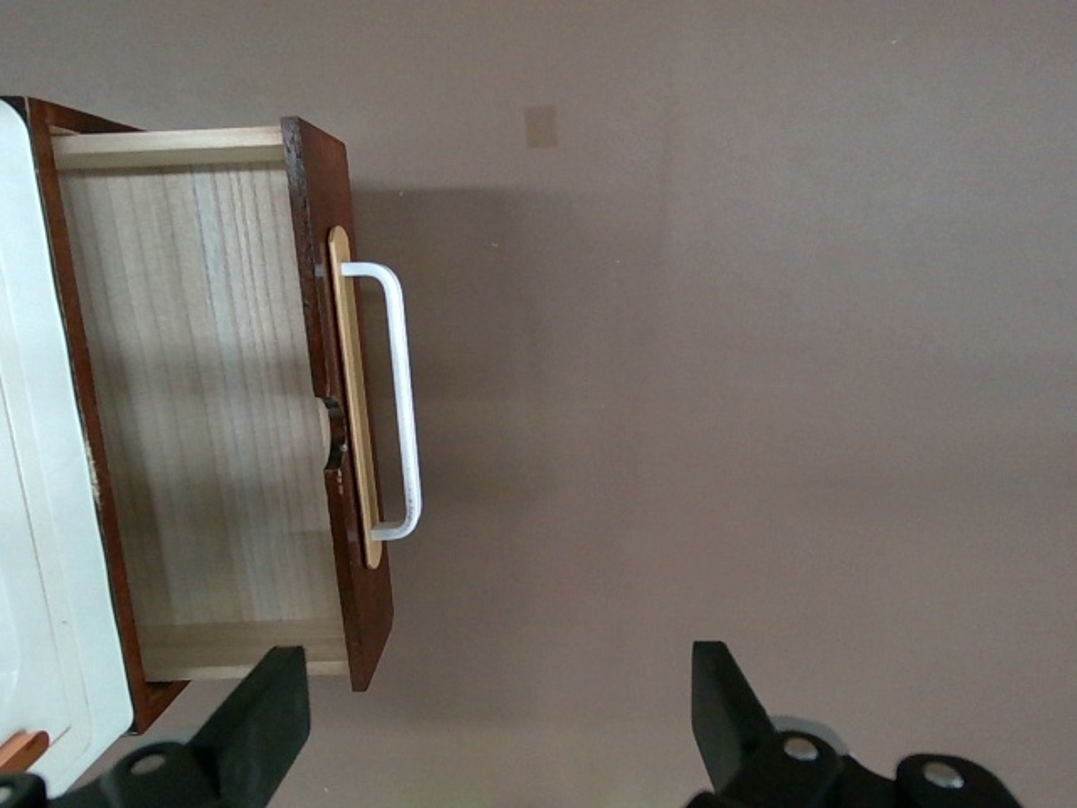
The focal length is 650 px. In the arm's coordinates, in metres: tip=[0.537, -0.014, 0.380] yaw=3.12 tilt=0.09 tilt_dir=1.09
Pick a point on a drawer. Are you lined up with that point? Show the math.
Drawer: at (202, 404)
Going straight down, the gripper lands at: (543, 364)
Gap right in the picture ≈ -0.210 m
Gap up in the picture ≈ -0.002 m
Picture right, in the arm's axes = (cos(yaw), sin(yaw)) = (cos(3.12), sin(3.12)) = (-1.000, 0.022)
Picture up, in the arm's axes = (-sin(yaw), cos(yaw)) = (-0.022, -1.000)
Move = gap right * picture right + gap up * picture up = -0.210 * (-1.000, 0.022) + (-0.002) * (-0.022, -1.000) = (0.210, -0.003) m
Target = tip + move = (0.537, -0.014) + (0.210, -0.003) = (0.747, -0.017) m
Distance to move = sqrt(0.210^2 + (-0.003)^2) = 0.210 m
Lined up (within 0.02 m)? 0.210 >= 0.02, so no
